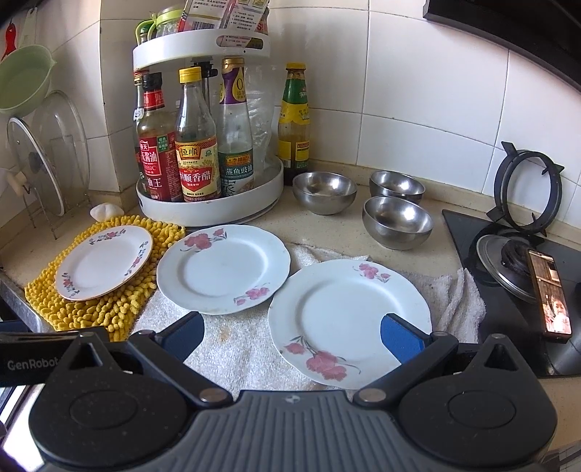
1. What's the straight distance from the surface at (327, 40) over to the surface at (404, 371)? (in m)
Close to 0.608 m.
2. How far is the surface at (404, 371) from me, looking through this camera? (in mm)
About 65 mm.
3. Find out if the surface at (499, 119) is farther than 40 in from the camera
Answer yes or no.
No
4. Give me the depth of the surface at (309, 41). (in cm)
I'd say 45.1 cm.
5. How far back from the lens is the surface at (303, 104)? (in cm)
I'd say 48.1 cm.
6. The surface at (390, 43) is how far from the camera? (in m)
Looks like 0.410 m.
